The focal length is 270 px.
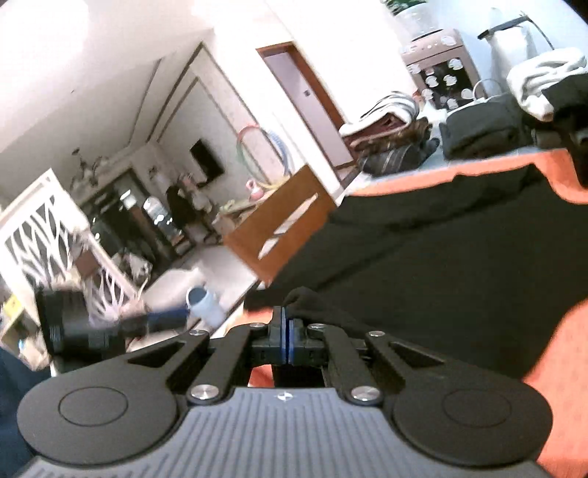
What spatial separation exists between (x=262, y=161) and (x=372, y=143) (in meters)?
2.926

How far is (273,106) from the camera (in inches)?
109.43

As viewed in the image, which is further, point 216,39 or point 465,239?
point 216,39

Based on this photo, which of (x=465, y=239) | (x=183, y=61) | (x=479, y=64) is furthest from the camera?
(x=183, y=61)

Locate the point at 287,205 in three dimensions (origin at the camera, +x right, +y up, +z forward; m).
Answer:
(0.009, 0.137, 0.889)

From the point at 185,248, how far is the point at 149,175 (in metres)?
1.678

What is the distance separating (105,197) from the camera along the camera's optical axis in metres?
4.365

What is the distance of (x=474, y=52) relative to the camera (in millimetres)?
728

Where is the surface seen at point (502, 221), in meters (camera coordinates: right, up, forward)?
(0.343, 0.041, 0.330)

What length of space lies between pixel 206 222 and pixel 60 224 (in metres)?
3.134

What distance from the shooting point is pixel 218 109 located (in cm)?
330.4

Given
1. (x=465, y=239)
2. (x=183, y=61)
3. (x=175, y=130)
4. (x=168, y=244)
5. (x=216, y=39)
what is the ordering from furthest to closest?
(x=168, y=244), (x=175, y=130), (x=183, y=61), (x=216, y=39), (x=465, y=239)

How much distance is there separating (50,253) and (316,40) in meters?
2.627

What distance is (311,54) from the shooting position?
1275 millimetres

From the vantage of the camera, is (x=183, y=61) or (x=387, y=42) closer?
(x=387, y=42)

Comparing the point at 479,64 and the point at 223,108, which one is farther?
the point at 223,108

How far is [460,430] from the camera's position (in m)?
0.039

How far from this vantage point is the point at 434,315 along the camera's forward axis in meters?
0.297

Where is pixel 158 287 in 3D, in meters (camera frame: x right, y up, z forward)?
(-1.464, -0.463, 2.916)

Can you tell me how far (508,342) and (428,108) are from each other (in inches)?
37.08

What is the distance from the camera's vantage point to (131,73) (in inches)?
99.26

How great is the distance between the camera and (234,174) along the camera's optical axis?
4.038m

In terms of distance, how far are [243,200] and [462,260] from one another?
12.485 feet
